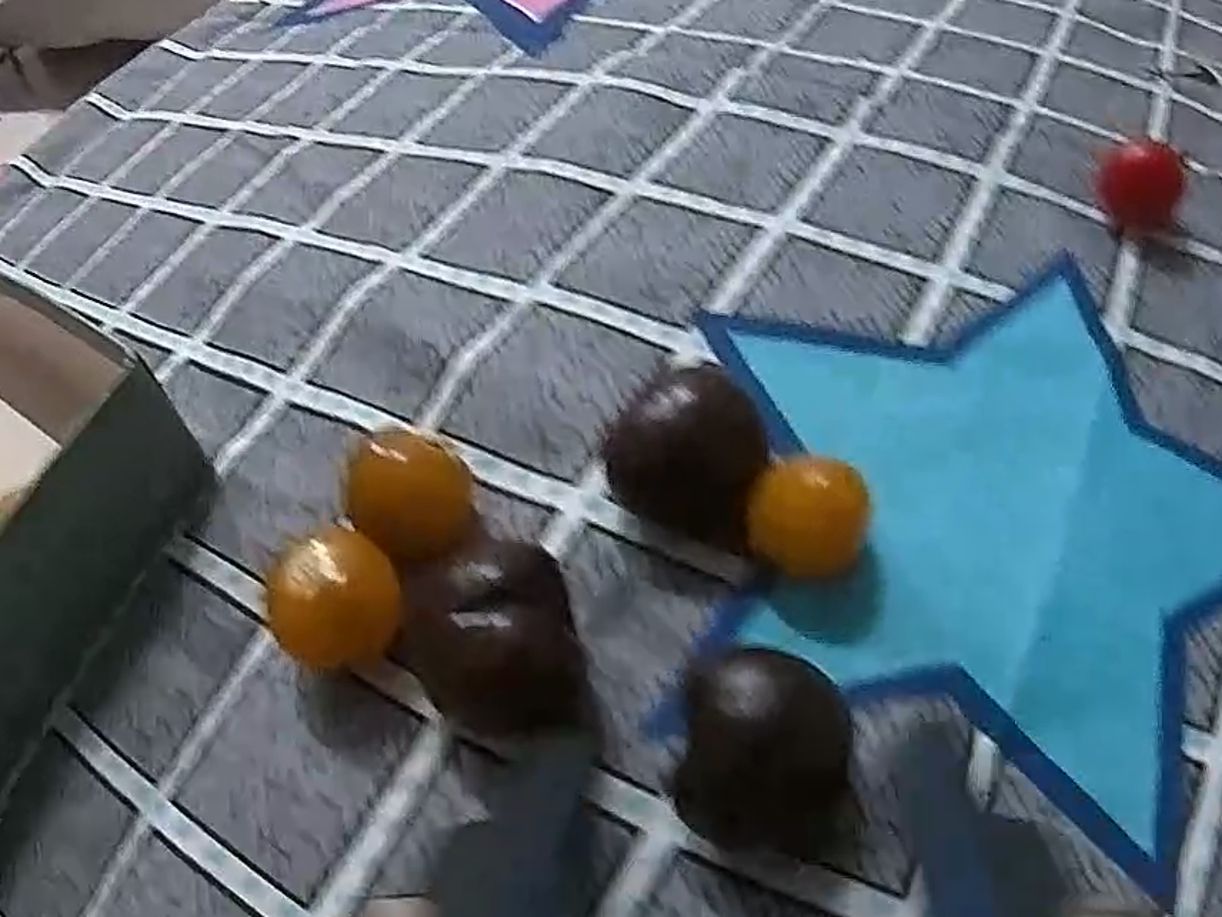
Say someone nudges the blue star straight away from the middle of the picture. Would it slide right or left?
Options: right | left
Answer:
right
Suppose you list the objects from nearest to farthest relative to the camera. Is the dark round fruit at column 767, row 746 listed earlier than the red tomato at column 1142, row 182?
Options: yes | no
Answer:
yes
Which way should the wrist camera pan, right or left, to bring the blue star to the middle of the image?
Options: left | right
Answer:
right
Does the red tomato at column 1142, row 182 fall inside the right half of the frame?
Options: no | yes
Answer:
yes
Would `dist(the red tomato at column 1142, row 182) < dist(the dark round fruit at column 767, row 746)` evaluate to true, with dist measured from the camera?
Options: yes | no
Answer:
no
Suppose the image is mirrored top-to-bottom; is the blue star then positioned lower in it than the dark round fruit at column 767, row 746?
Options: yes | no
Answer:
yes
